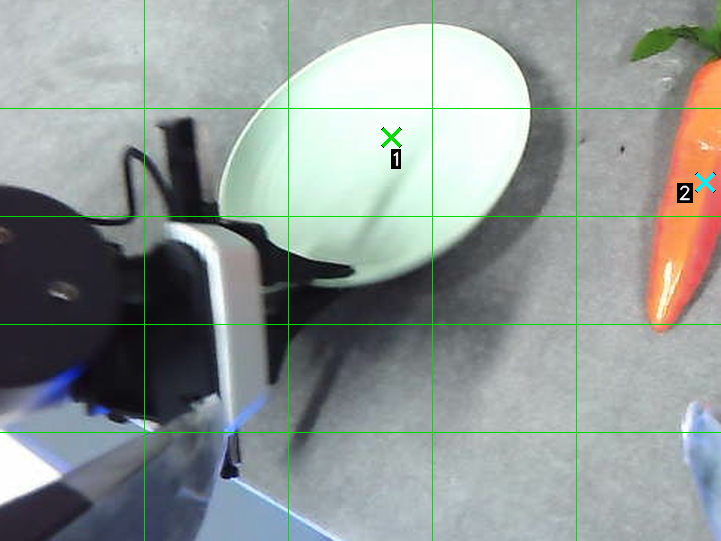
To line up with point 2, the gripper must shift right.
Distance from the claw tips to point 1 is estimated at 12.9in.
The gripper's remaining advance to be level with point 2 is 7.9in.
